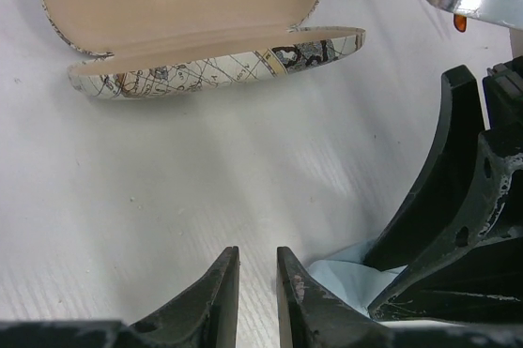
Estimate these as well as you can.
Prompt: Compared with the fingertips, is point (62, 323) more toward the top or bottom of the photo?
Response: Bottom

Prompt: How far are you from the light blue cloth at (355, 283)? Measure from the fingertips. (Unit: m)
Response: 0.099

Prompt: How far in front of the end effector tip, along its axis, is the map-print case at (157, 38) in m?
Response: 0.121

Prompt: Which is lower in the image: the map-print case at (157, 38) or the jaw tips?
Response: The jaw tips

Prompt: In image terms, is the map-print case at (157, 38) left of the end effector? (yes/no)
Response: Yes

